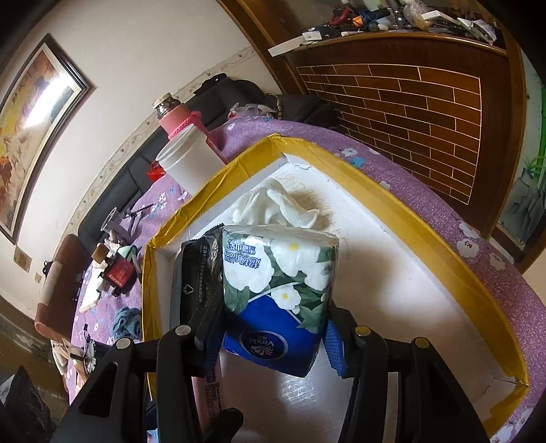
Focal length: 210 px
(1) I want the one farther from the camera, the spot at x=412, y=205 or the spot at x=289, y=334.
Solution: spot at x=412, y=205
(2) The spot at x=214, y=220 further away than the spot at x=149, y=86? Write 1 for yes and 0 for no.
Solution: 0
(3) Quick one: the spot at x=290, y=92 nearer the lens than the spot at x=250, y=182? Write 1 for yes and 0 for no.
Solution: 0
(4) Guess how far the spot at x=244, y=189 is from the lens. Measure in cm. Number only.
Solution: 25.4
